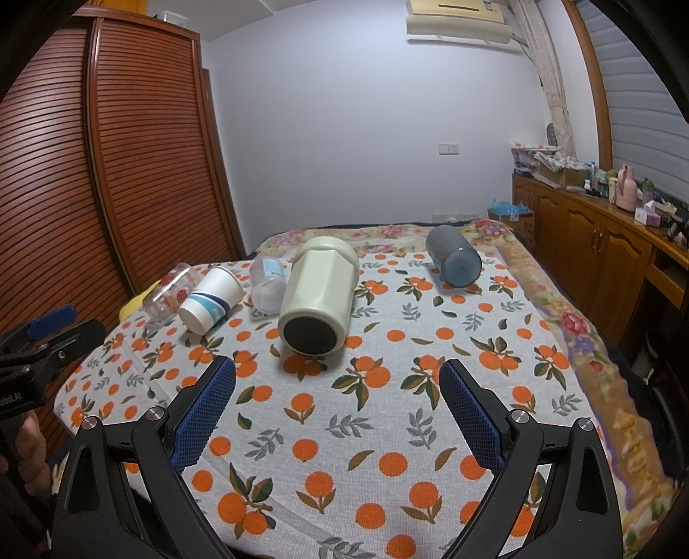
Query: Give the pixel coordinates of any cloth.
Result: (388, 430)
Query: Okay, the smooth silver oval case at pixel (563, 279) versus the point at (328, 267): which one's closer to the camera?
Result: Not in view.
